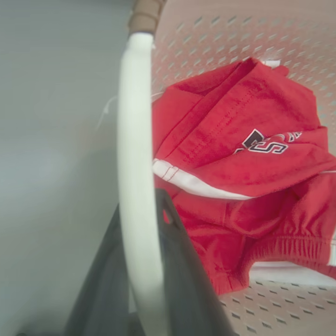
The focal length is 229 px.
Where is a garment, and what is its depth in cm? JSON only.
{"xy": [247, 163], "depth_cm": 19.0}
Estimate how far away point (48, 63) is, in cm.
22.5
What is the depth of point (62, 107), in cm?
22.9
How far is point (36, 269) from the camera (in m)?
0.22
